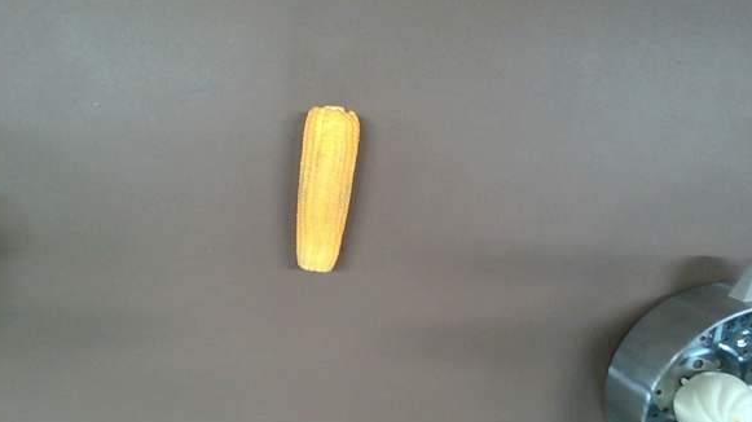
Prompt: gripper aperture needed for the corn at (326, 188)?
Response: 5.0 centimeters

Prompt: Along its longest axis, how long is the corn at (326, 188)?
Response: 15.4 centimeters

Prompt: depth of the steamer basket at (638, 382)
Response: 49.5 centimeters

